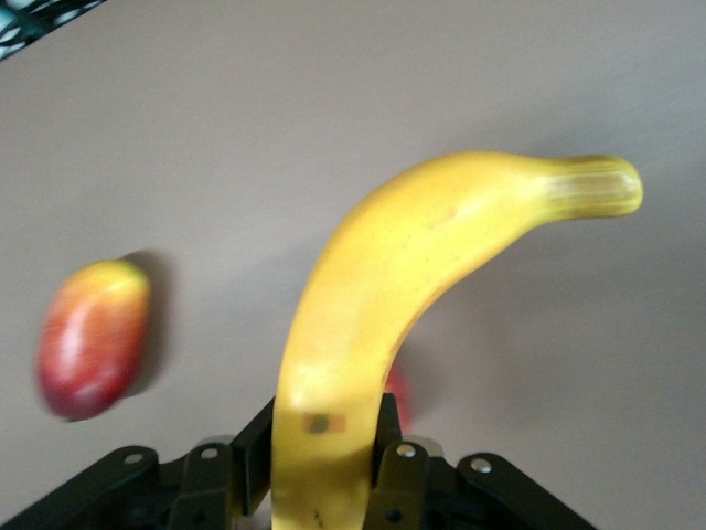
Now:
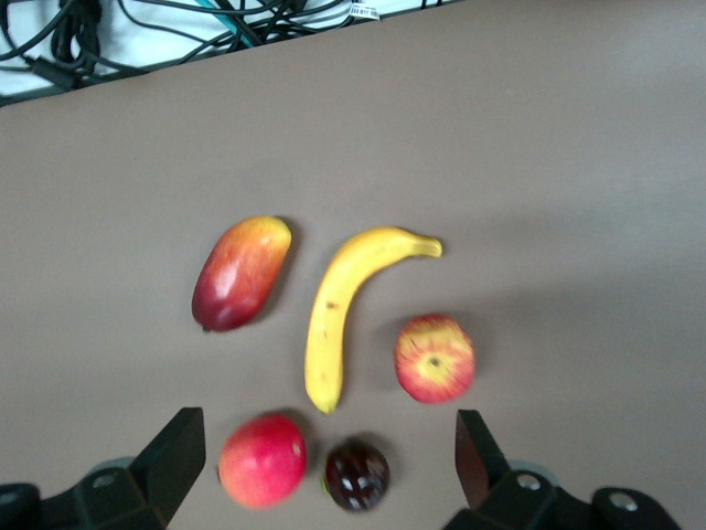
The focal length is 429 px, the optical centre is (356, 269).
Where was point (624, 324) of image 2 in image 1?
[619, 306]
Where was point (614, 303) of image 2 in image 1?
[599, 279]
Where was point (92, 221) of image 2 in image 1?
out of view
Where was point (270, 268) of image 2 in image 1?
[120, 329]
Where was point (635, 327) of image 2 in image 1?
[636, 307]
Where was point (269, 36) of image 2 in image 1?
[62, 18]
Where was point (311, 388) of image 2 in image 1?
hidden
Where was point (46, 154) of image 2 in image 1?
out of view
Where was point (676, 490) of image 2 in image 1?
out of view
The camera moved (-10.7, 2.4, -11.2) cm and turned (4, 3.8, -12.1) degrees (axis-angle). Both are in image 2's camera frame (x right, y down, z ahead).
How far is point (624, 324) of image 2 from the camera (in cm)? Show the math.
Same point in image 1: (619, 306)
Lens distortion: small
With the camera's turn undone = (619, 306) rotated by (-4, -3.8, 12.1) degrees = (568, 385)
Shift in y = 385 - 324 = 61 px
Pixels from centre = 385 - 269 = 116 px
Depth = (focal length × move down - pixels from centre × move ahead) / shift = (429 × 2.4 - 116 × (-11.2)) / 61 = (1029.6 - (-1299.2)) / 61 = 2328.8 / 61 = 38.2 cm
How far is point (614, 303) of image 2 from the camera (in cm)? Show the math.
Same point in image 1: (599, 279)
Lens distortion: small
With the camera's turn undone = (599, 279) rotated by (-4, -3.8, 12.1) degrees = (554, 355)
Shift in x = 554 - 614 = -60 px
Pixels from centre = 554 - 356 = 198 px
Depth = (focal length × move right - pixels from centre × move ahead) / shift = (429 × (-10.7) - 198 × (-11.2)) / (-60) = (-4590.3 - (-2217.6)) / (-60) = -2372.7 / (-60) = 39.5 cm
